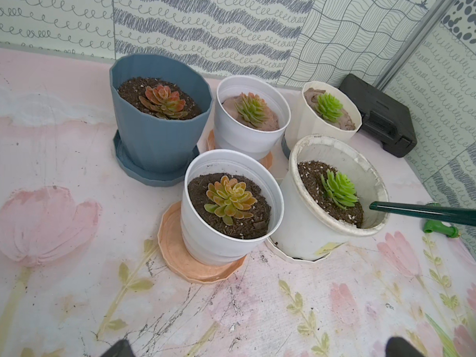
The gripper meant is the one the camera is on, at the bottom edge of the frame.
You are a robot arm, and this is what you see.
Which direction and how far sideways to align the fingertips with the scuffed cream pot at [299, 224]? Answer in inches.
2.2 in to the right
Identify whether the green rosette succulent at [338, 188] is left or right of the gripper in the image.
Right
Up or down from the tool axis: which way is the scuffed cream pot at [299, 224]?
Down
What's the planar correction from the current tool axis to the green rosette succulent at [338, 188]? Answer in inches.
4.6 in to the right / 2.7 in down
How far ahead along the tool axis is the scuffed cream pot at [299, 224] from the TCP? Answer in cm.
25.7 cm
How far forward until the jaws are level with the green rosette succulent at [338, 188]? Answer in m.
0.299 m
